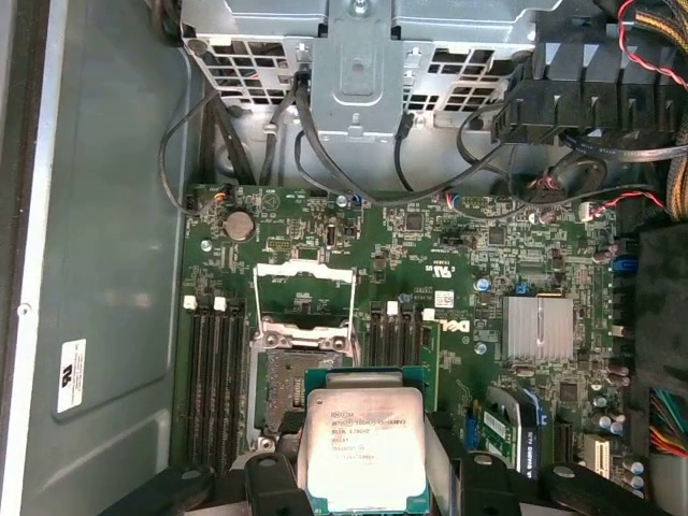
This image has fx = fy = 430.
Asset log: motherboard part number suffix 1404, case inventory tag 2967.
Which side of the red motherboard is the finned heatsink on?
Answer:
The right side, but the motherboard is green.
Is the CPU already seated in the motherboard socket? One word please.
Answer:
No
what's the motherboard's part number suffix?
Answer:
It's 1404.
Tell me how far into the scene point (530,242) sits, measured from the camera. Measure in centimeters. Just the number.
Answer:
29.8
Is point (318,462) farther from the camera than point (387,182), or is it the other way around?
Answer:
point (387,182)
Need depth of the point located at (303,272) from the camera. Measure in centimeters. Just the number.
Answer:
29.9
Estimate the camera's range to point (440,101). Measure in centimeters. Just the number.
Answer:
29.7
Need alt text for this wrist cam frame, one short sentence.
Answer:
A gripper holds a CPU above the open socket of a green Dell motherboard inside a computer case.
